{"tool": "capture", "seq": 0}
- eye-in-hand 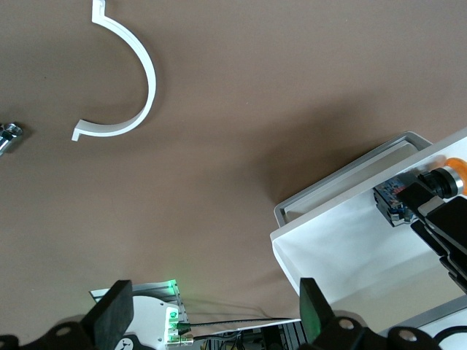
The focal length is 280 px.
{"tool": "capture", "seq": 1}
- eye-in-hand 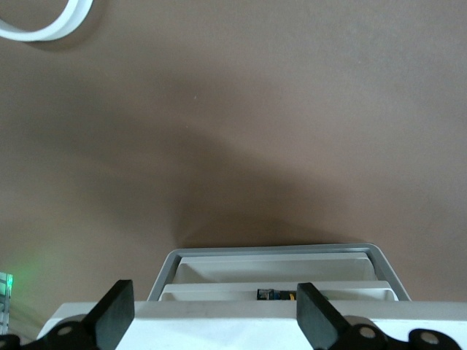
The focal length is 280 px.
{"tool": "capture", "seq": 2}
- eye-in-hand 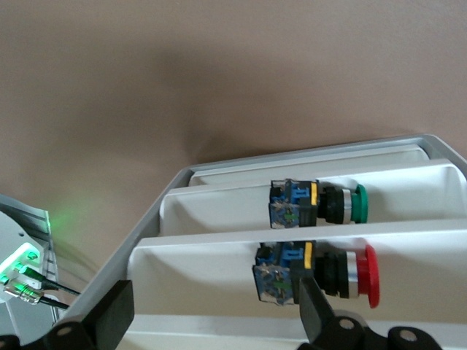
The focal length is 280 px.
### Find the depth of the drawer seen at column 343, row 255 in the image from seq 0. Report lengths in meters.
0.345 m.

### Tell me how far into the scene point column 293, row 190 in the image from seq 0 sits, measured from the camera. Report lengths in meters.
0.539 m.

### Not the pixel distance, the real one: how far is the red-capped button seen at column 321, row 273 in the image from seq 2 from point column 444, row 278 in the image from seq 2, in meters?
0.077 m.

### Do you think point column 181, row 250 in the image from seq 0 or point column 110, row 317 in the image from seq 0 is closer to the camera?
Point column 110, row 317 in the image from seq 0.

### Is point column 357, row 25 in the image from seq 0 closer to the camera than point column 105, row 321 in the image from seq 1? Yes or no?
No.

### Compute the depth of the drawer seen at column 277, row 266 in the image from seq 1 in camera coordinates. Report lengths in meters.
0.362 m.

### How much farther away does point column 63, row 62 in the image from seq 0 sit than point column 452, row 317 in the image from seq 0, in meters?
0.082 m.

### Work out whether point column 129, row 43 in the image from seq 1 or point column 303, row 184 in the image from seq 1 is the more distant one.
Point column 303, row 184 in the image from seq 1.

